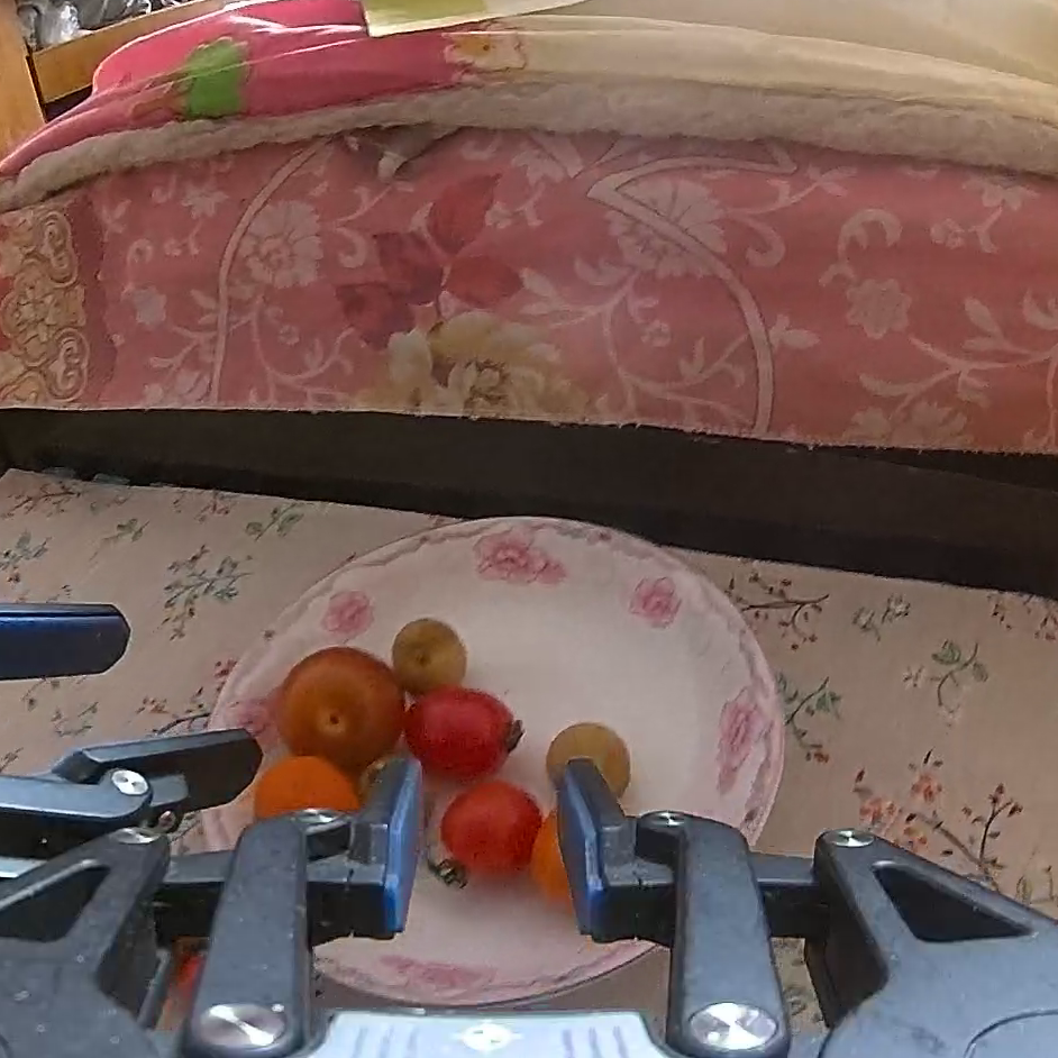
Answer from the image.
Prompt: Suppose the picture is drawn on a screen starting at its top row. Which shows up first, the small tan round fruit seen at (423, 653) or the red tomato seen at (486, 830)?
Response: the small tan round fruit

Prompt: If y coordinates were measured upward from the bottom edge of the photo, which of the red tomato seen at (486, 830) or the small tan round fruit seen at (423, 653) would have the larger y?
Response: the small tan round fruit

